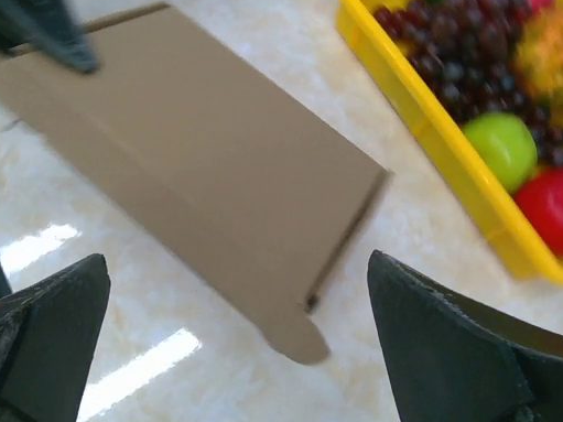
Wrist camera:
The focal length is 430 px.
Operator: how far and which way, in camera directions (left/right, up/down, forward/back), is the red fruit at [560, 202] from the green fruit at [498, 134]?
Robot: 38 millimeters to the right, 59 millimeters down, 23 millimeters back
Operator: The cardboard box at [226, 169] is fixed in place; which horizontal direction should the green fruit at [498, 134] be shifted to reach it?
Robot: Left
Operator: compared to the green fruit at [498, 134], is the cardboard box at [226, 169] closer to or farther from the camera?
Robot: Closer
